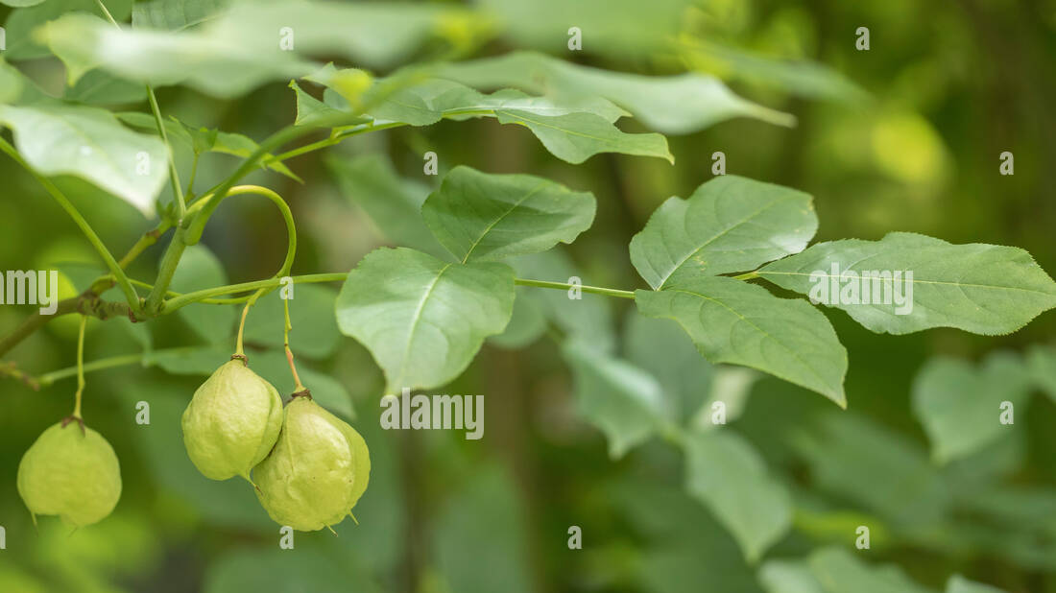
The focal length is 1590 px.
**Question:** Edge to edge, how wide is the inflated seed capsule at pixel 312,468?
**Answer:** 0.031 meters.

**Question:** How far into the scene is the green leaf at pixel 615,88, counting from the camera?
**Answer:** 0.366 meters.

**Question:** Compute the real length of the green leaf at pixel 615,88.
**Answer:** 0.081 meters.

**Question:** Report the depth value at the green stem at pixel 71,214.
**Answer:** 0.404 meters.

